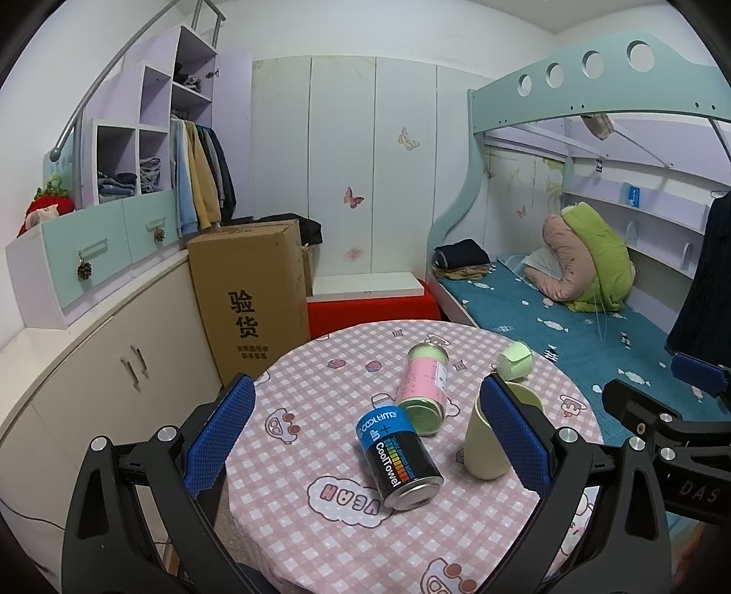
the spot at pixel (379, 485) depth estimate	241 millimeters
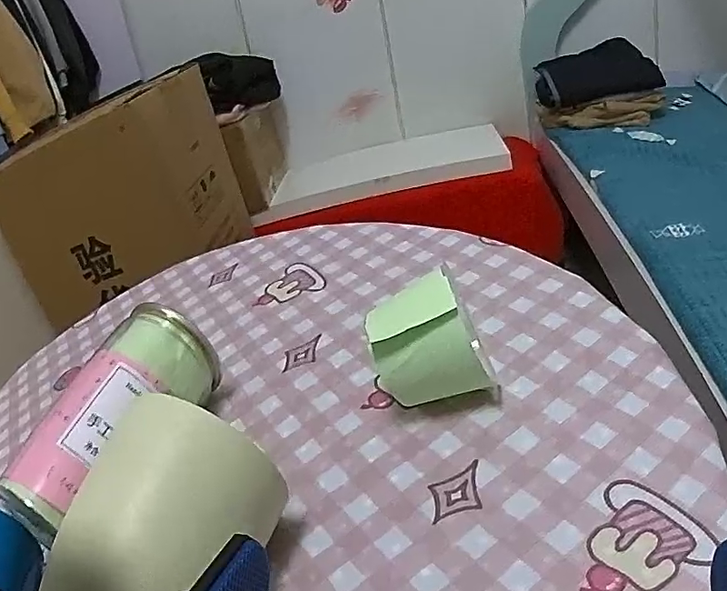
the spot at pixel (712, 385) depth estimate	606 millimeters
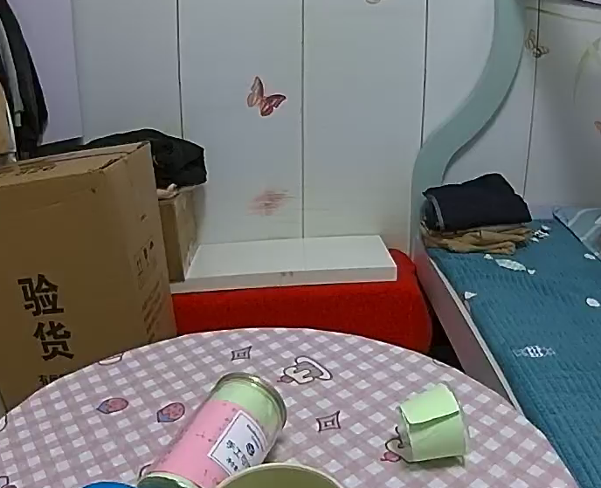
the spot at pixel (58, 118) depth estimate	1662 millimeters
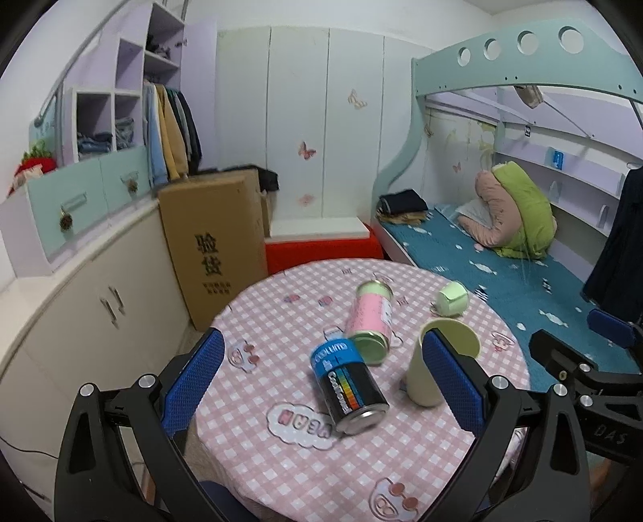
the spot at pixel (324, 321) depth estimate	435 millimeters
